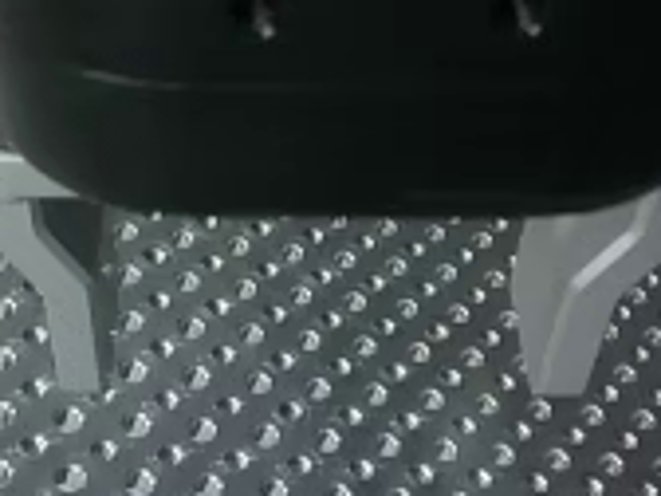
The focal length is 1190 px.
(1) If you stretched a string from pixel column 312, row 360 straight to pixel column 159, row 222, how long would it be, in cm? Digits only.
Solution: 7.3
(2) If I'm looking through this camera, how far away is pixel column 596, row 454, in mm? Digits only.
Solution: 402
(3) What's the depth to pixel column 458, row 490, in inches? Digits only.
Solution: 14.6
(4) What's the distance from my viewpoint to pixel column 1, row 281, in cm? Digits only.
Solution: 36.7
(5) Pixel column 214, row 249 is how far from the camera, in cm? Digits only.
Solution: 40.9
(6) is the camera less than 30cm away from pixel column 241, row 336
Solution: No.
